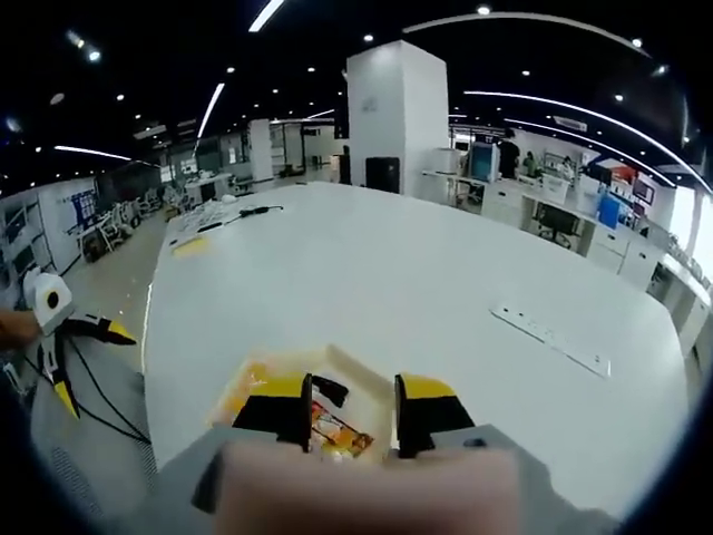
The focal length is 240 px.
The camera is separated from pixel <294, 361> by 28.6 centimetres.
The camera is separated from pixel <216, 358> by 30.2 centimetres.
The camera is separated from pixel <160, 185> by 460.6 centimetres.
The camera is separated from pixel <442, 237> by 68.0 centimetres.
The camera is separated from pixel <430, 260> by 55.5 centimetres.
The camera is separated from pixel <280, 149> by 589.7 centimetres.
